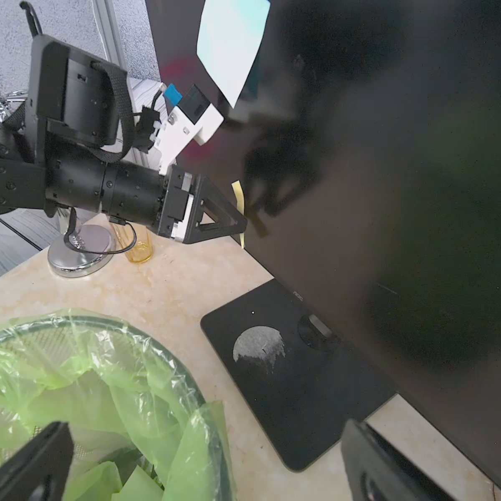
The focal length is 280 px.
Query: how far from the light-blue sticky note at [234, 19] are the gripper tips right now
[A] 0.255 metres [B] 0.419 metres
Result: A
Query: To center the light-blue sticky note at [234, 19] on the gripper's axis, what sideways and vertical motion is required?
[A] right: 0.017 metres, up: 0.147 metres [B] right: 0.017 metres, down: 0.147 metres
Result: A
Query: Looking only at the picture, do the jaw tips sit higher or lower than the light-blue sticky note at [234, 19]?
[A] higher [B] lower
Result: B
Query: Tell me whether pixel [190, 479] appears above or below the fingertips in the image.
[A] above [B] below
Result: B
